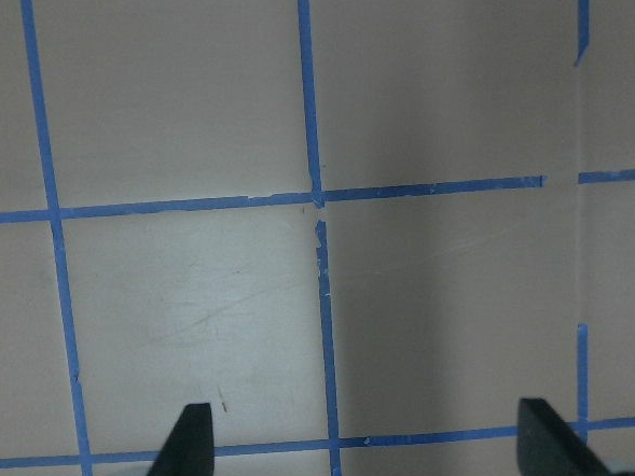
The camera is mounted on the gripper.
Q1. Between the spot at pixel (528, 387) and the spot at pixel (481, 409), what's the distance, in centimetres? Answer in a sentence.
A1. The real-world distance between the spot at pixel (528, 387) and the spot at pixel (481, 409) is approximately 5.0 centimetres.

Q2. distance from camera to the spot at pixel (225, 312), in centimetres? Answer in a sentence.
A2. Measured from the camera, the spot at pixel (225, 312) is 46.7 centimetres away.

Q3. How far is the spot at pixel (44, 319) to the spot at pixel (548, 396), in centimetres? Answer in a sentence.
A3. The 3D distance between the spot at pixel (44, 319) and the spot at pixel (548, 396) comes to 48.1 centimetres.

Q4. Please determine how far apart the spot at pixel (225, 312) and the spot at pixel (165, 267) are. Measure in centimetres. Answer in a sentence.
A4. distance from the spot at pixel (225, 312) to the spot at pixel (165, 267) is roughly 6.9 centimetres

